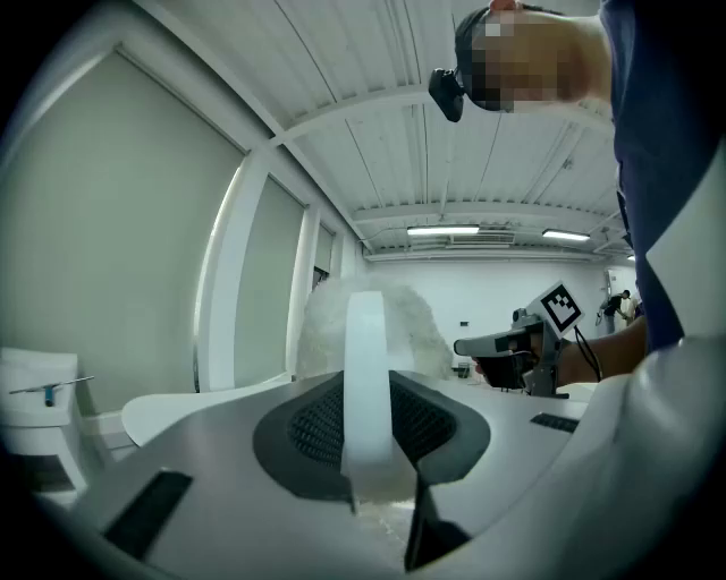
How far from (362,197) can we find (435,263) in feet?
7.346

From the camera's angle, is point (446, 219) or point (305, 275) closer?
point (305, 275)

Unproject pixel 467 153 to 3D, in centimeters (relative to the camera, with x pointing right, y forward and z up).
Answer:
(109.3, 132.8, 142.0)

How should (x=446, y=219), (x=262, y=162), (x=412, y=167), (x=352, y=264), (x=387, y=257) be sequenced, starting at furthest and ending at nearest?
(x=387, y=257)
(x=352, y=264)
(x=446, y=219)
(x=412, y=167)
(x=262, y=162)

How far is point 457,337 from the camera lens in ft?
10.712

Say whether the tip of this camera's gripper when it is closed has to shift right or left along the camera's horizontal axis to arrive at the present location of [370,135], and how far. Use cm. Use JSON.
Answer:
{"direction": "right", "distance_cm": 6.4}

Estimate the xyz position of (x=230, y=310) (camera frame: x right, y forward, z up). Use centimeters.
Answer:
(-93.5, 103.1, -15.3)

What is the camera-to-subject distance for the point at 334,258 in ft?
9.034

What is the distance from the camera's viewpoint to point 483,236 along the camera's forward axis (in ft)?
8.881

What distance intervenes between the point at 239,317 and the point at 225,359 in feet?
1.260

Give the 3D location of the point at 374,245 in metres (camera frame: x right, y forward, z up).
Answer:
(0.279, 3.878, 1.028)

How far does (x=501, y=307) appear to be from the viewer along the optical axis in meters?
3.054

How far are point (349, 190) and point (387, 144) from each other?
87.8 cm

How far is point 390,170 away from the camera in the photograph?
5.805 ft

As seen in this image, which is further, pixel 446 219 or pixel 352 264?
pixel 352 264

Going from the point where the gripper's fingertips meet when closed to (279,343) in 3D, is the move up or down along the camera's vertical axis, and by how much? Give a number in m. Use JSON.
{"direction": "down", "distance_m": 0.533}

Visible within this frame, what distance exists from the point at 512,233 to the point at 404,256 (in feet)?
7.132

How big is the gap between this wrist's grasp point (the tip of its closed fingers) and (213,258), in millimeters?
1366

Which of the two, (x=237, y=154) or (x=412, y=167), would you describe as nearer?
(x=237, y=154)

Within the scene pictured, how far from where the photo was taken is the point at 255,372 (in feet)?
4.431

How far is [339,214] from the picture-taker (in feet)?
8.482

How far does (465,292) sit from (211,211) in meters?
4.146

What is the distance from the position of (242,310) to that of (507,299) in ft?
14.749

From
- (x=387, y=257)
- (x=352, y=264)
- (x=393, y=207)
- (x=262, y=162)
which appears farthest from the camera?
(x=387, y=257)

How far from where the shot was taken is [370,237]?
132.72 inches

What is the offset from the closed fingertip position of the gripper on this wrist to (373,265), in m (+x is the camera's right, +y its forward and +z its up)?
(0.254, 3.949, 0.626)

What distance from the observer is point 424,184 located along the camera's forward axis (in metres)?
1.917
